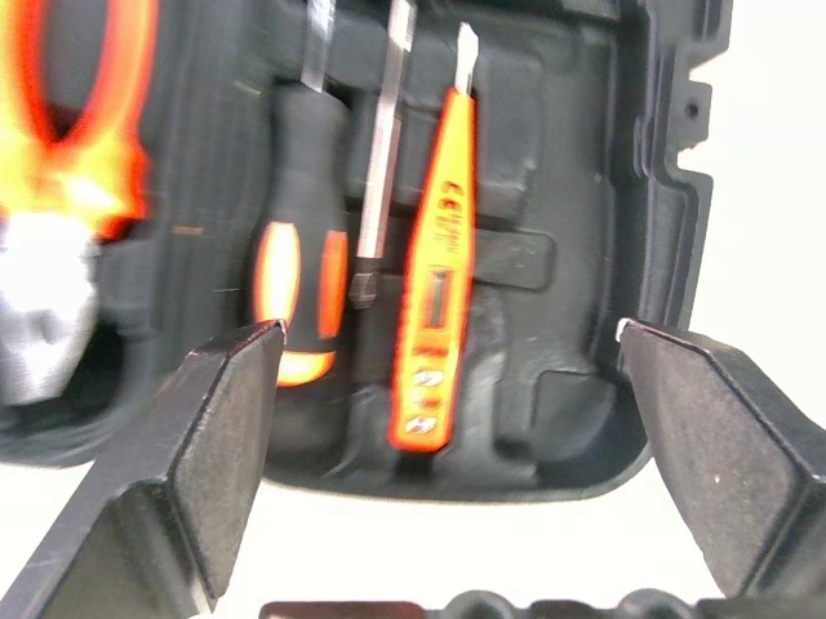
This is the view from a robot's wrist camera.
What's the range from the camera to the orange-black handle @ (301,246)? About 140 mm
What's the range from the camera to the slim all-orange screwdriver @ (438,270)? About 147 mm
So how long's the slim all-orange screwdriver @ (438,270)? About 111 mm
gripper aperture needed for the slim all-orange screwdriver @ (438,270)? About 19 mm
